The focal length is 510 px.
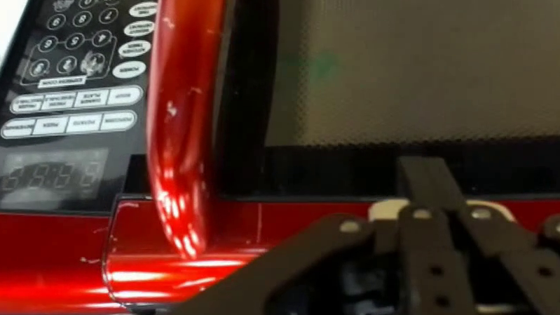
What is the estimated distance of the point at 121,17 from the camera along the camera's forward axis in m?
0.277

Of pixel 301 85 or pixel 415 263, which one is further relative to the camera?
pixel 301 85

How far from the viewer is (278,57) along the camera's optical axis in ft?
0.705

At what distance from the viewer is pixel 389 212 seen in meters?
0.140

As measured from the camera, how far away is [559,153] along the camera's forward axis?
0.174m

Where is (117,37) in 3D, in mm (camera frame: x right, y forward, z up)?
(-83, 271, 62)

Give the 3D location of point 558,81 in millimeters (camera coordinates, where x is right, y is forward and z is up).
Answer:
(105, 184, 28)

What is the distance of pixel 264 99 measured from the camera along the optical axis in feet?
0.685

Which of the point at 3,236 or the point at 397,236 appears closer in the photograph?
the point at 397,236

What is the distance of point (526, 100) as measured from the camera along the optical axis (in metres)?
0.185

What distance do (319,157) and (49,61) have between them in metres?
0.163

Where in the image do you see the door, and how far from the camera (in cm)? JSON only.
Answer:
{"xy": [479, 29], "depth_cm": 20.0}

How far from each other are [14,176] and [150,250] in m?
0.094

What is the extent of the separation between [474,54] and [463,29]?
13 millimetres

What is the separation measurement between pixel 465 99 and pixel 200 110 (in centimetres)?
9.9

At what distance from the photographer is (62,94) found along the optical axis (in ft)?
0.864

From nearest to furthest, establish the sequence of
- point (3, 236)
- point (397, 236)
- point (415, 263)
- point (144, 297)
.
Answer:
1. point (415, 263)
2. point (397, 236)
3. point (144, 297)
4. point (3, 236)

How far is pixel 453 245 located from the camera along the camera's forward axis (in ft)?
0.354
